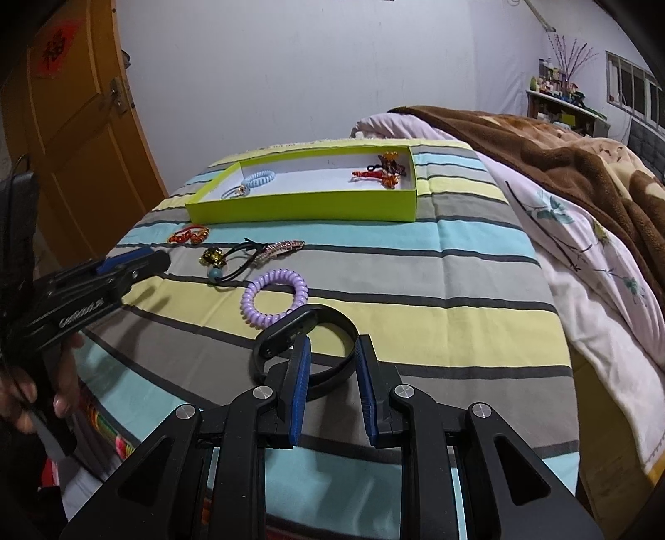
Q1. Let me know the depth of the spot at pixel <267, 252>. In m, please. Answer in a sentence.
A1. The distance between the lens and the spot at pixel <267, 252> is 0.225 m.

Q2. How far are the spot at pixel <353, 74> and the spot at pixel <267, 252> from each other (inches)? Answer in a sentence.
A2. As the crow flies, the spot at pixel <353, 74> to the spot at pixel <267, 252> is 54.9 in.

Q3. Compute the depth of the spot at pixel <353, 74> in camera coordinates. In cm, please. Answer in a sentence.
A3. From where the picture was taken, the spot at pixel <353, 74> is about 106.5 cm away.

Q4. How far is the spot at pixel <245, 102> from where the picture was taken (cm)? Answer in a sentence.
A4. The camera is separated from the spot at pixel <245, 102> by 104.6 cm.

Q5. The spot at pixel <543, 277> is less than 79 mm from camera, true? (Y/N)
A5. N

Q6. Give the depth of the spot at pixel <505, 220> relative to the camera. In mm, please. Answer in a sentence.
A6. In camera coordinates, the spot at pixel <505, 220> has a depth of 216 mm.

